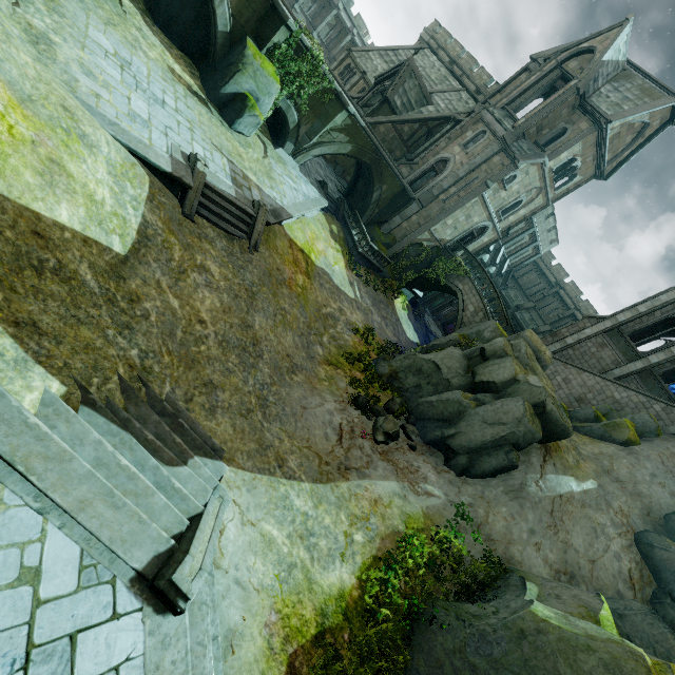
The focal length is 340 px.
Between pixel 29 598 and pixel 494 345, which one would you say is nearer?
pixel 29 598

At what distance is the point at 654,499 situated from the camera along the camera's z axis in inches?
606

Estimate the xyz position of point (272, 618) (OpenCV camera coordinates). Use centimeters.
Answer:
(-137, 592, 711)

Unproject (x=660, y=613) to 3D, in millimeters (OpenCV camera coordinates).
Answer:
(11845, 10106, 12367)

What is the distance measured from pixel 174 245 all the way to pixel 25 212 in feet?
14.0

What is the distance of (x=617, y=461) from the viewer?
647 inches

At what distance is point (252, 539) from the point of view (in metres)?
7.77

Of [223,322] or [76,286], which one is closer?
[76,286]

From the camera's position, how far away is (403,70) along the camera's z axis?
92.0ft

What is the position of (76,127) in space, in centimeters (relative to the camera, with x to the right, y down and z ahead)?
(-653, -526, 844)

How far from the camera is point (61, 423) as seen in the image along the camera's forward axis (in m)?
5.39

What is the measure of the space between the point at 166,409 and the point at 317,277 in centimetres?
1318

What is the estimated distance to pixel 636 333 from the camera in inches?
1123

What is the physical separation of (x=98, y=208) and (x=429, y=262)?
87.4 feet

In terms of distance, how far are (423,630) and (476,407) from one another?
319 inches

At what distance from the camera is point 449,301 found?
141 feet

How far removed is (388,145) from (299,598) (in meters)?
34.6

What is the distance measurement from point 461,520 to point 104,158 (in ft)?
50.7

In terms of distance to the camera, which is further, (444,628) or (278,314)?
(278,314)

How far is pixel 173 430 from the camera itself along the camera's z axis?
7527 mm

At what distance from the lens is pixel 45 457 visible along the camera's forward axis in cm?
491

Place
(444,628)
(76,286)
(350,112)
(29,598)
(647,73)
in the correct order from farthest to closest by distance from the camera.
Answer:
(647,73), (350,112), (444,628), (76,286), (29,598)

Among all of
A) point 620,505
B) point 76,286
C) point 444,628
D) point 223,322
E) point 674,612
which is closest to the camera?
point 76,286
